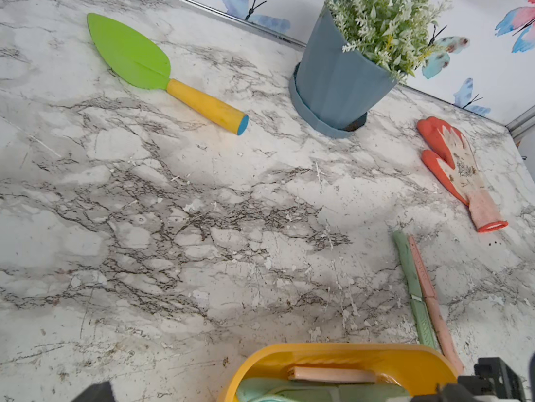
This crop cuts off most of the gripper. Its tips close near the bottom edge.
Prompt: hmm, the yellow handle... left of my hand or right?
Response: left

